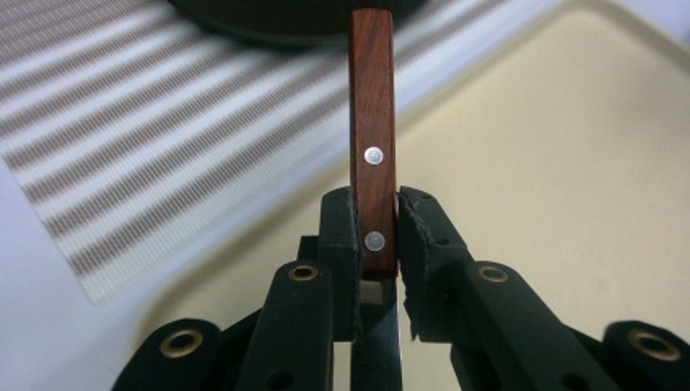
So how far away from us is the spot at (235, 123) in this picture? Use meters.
0.198

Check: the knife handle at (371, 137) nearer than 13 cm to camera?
Yes

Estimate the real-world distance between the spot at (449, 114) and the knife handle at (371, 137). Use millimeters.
131

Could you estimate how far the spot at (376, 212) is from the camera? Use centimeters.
9.2

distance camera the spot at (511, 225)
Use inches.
7.3

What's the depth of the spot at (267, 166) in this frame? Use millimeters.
188

